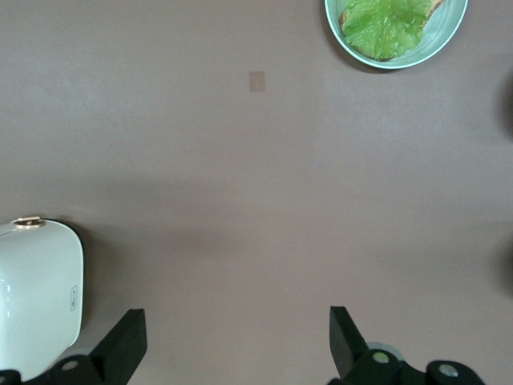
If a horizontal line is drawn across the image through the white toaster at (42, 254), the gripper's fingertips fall below it.
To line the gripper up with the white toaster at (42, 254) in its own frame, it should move 11.5 inches left and 1.7 inches down.
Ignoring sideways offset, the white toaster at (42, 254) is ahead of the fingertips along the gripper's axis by 10.3 inches.
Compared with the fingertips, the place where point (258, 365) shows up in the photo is lower.
